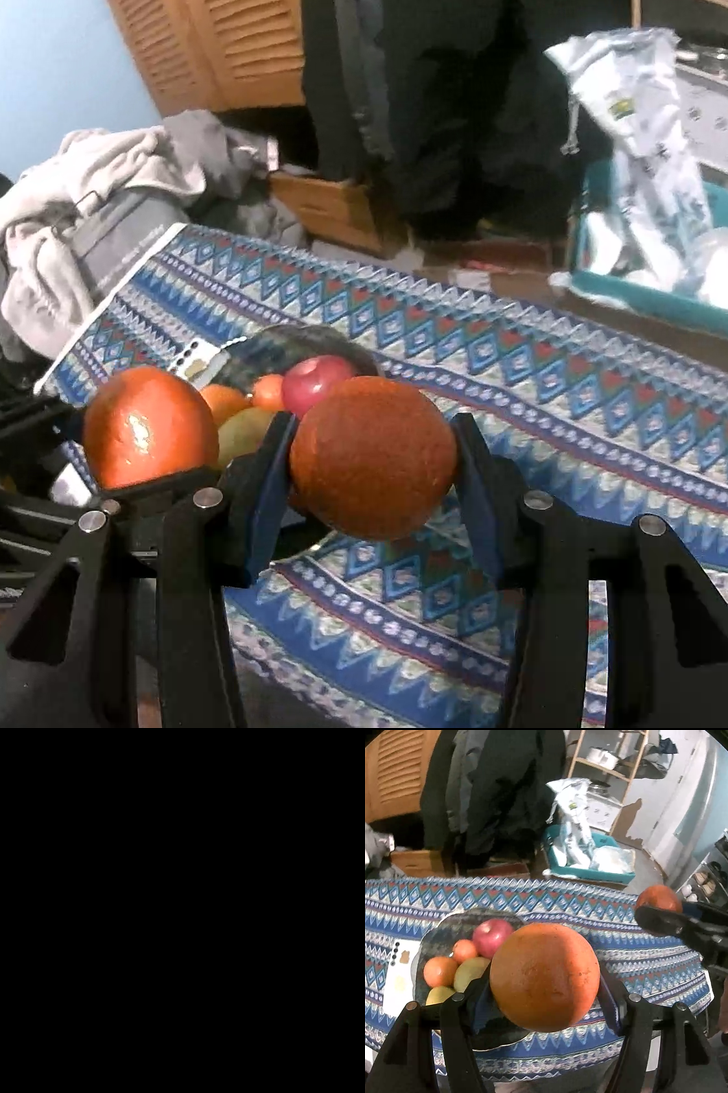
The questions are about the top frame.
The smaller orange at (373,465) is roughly 4.3 centimeters across.
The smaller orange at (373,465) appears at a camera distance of 8.9 centimeters.
